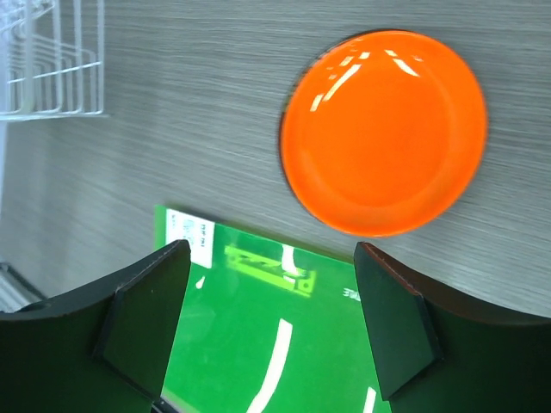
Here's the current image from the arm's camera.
The breadth of the orange plate is about 149 mm.
From the lens, the orange plate is about 258 mm away.
